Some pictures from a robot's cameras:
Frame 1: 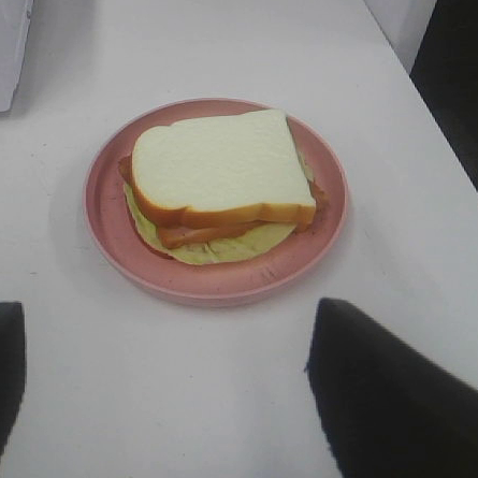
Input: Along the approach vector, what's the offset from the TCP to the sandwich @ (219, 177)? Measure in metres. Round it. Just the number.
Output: 0.28
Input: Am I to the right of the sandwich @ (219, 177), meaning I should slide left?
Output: no
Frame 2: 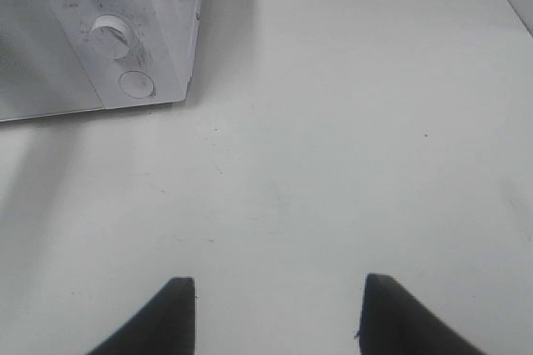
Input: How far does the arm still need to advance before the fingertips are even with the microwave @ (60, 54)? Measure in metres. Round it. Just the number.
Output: 0.40
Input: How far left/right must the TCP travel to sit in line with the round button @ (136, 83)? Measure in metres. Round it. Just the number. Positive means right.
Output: -0.14
